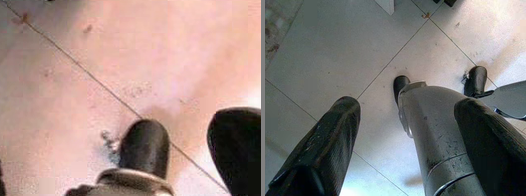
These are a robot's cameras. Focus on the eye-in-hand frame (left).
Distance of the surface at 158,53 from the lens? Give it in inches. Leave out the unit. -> 24.3
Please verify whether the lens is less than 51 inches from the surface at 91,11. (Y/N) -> Y
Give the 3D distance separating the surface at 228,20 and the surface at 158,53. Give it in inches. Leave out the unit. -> 4.2
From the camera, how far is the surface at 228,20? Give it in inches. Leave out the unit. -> 23.7
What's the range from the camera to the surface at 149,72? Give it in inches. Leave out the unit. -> 24.5
